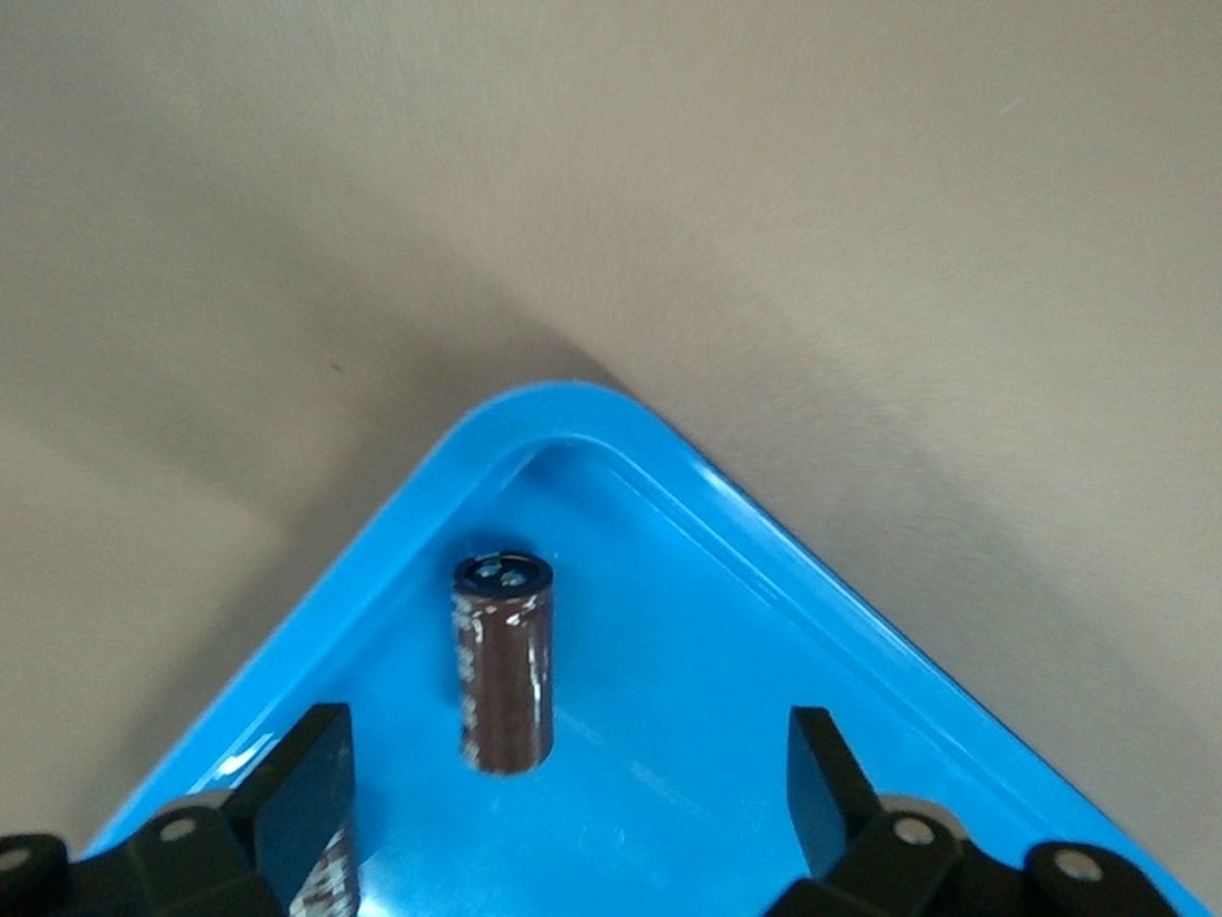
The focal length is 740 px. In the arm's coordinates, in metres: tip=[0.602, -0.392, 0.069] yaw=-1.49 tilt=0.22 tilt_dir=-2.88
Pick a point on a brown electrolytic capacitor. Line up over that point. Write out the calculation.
Brown electrolytic capacitor: pixel (505, 661)
Going straight down, the gripper lands at: (574, 595)
Gap right in the image ~ -0.019 m
Gap up in the image ~ -0.004 m
Image right, in the arm's axes = (cos(yaw), sin(yaw)) = (cos(-1.49), sin(-1.49)) = (0.081, -0.997)
Image up, in the arm's axes = (-sin(yaw), cos(yaw)) = (0.997, 0.081)
Move = gap right * image right + gap up * image up = -0.019 * (0.081, -0.997) + (-0.004) * (0.997, 0.081) = (-0.006, 0.019) m
Goal = tip + move = (0.602, -0.392) + (-0.006, 0.019) = (0.596, -0.373) m
Length of the move = sqrt((-0.006)**2 + 0.019**2) = 0.01992 m
Lined up before moving (within 0.02 m)? 0.01992 < 0.02, so yes
